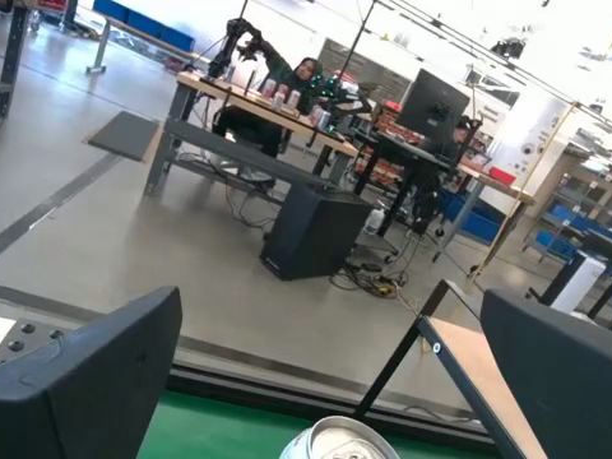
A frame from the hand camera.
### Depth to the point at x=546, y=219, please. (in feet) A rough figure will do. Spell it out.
sixteen feet

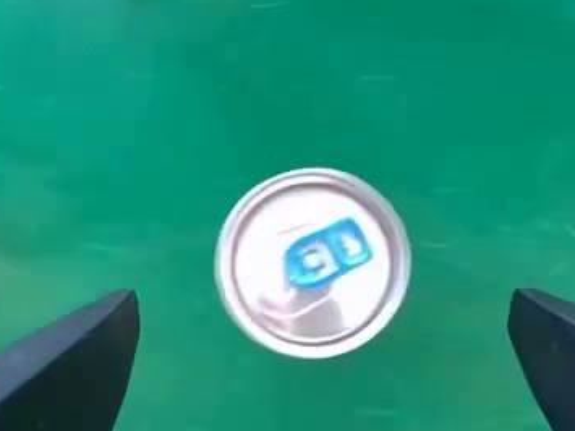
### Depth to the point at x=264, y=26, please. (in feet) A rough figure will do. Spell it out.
one foot

